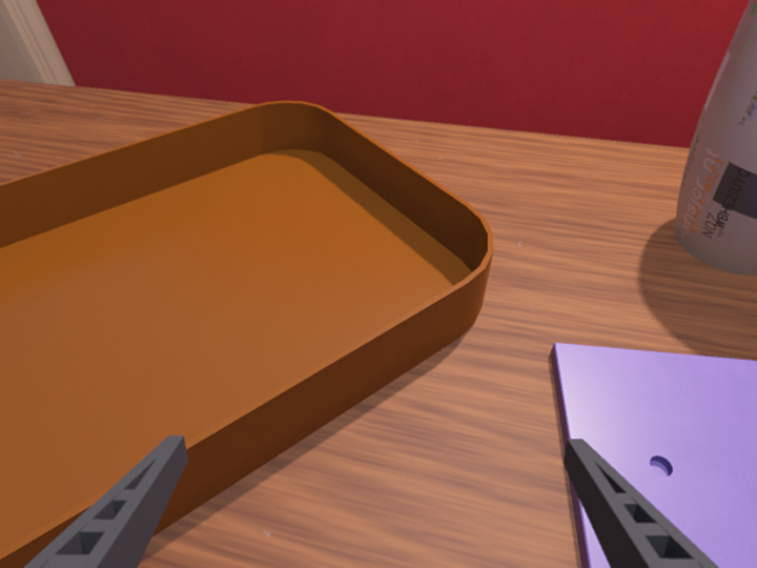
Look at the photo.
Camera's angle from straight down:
45°
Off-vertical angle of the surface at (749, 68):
2°
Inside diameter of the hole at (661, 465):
0.3 inches
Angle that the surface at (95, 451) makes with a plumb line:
90°
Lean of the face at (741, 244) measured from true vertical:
13°
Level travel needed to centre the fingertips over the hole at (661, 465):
4.3 inches
